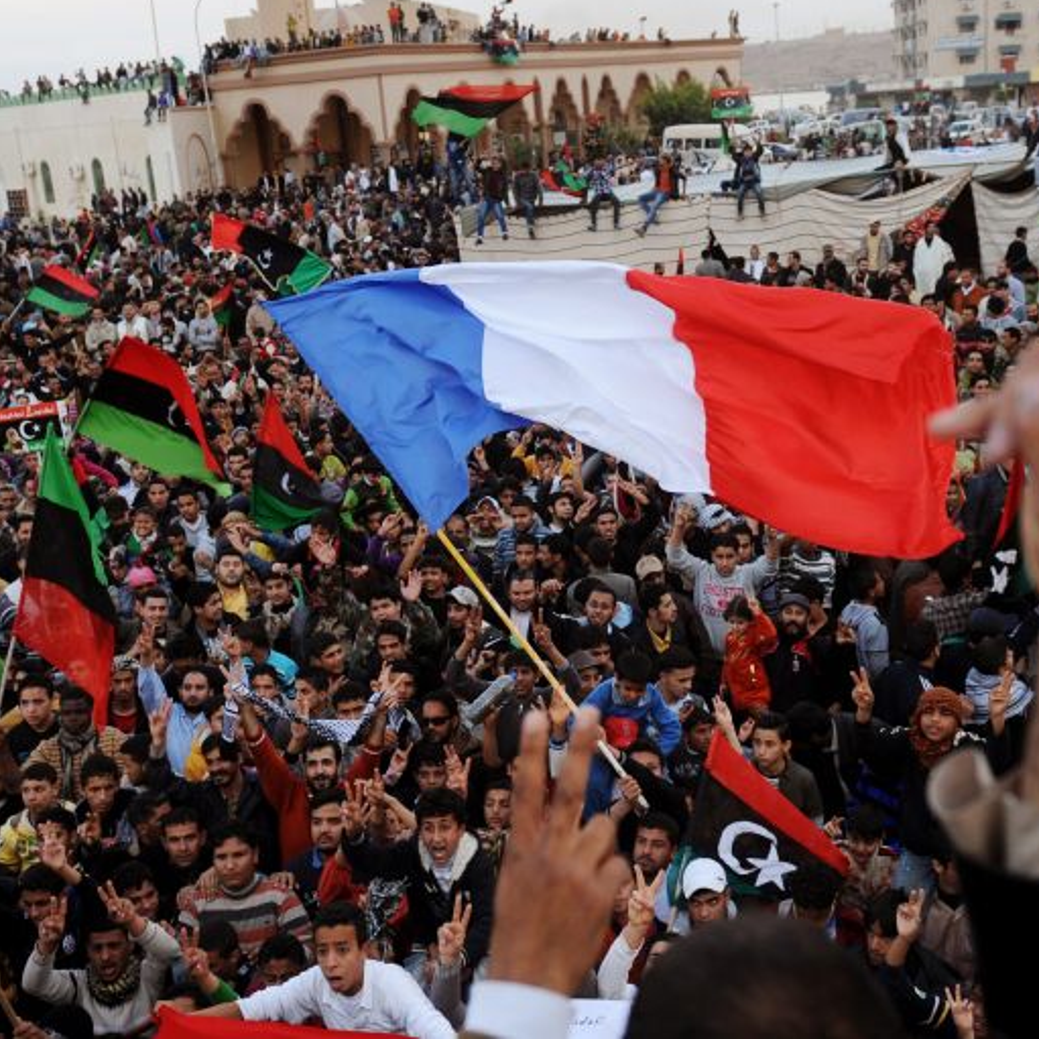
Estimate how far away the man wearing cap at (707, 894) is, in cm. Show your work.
Edges: (700, 857), (700, 925)
Actual size ≈ 25.0 cm
Size in the image = 925 - 857 = 68 px
Focal length ≈ 1330 px
Depth = focal length × actual size / size in the image = 1330 × 25.0 / 68 = 489.0 cm
